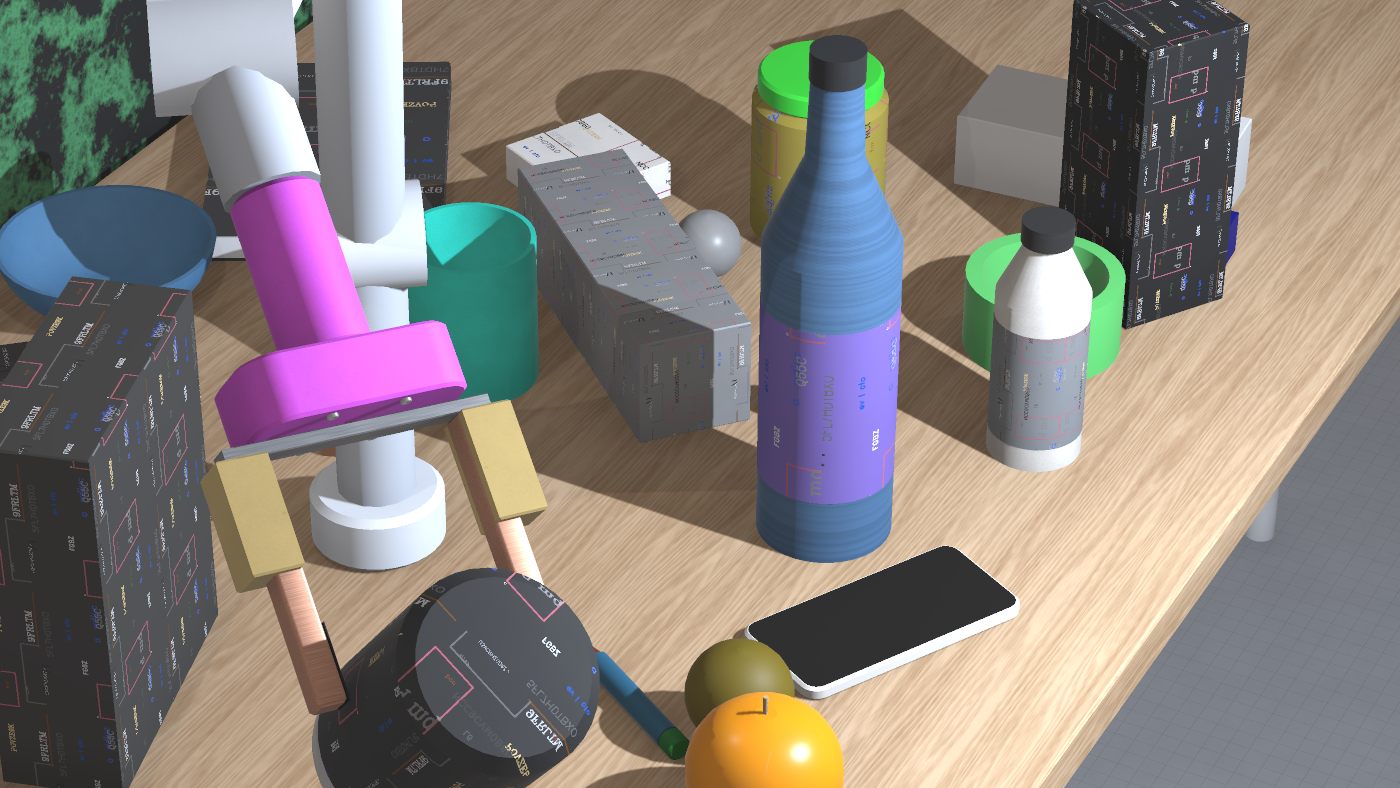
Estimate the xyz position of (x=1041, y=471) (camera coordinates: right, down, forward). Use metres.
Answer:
(0.195, 0.044, 2.122)

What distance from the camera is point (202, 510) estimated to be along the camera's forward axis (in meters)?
1.953

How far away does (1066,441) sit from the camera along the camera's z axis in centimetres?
211.7

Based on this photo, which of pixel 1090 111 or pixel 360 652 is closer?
pixel 360 652

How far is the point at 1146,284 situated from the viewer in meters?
2.235

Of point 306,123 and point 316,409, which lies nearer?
point 316,409

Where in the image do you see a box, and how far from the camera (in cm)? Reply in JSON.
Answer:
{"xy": [1155, 144], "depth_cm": 218.0}

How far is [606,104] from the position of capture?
2472 millimetres

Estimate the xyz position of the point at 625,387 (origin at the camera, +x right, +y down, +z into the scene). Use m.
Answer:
(-0.043, -0.004, 2.147)

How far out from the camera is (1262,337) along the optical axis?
2241 mm

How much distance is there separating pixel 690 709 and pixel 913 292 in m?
0.465

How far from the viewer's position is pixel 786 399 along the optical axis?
78.63 inches

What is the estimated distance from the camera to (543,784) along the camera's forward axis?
1.890 metres

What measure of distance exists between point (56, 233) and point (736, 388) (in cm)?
45.1

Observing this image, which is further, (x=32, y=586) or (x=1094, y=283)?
(x=1094, y=283)

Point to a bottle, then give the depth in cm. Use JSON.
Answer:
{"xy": [829, 333], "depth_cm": 196.4}

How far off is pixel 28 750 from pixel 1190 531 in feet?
2.145

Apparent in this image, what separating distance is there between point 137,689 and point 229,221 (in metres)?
0.500

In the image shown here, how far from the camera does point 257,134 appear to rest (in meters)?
1.571
